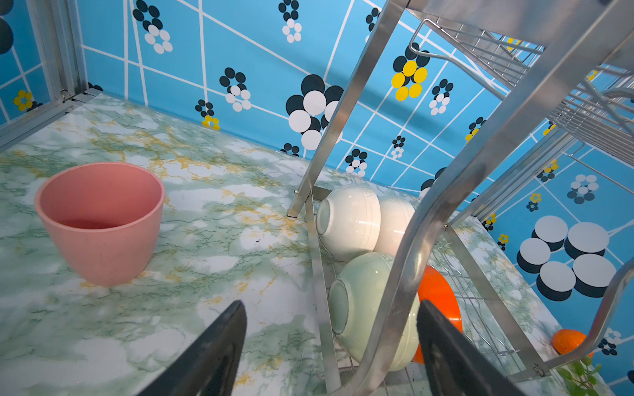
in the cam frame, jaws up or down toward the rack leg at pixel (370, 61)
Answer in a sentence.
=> It's up.
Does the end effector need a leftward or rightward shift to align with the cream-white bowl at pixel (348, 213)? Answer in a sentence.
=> I'd say right.
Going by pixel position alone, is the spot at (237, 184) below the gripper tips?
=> Nope.
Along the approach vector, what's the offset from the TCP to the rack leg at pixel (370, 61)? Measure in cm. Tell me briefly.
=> 24.6 cm.
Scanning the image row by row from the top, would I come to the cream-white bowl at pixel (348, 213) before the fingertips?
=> Yep.
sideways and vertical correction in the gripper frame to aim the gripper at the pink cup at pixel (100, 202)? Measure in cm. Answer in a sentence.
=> Aligning the claw with the pink cup at pixel (100, 202) in the gripper frame takes 23.3 cm left and 2.8 cm down.
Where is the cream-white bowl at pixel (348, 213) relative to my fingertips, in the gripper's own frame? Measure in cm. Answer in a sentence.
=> You'd move 3.1 cm right, 8.4 cm down and 19.9 cm forward.
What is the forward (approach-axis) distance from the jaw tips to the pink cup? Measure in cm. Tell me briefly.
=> Something like 13.3 cm.
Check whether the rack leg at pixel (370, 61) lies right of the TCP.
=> yep
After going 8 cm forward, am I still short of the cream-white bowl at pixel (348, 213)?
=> yep
